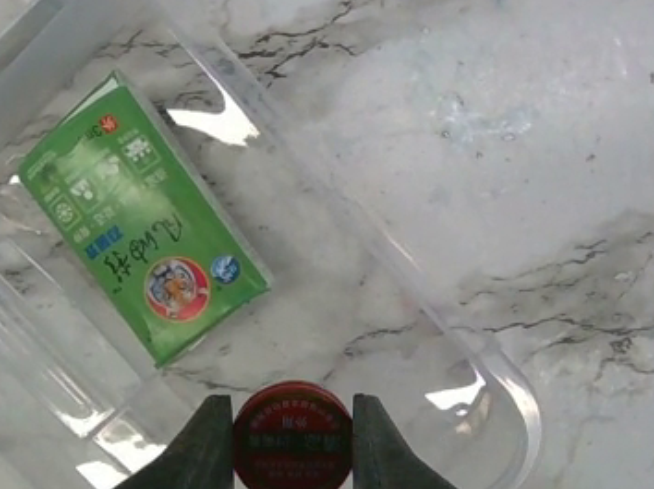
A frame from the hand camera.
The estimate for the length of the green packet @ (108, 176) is 5.7 centimetres.
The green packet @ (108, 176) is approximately 3.3 centimetres in width.
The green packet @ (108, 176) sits 16.2 centimetres from the camera.
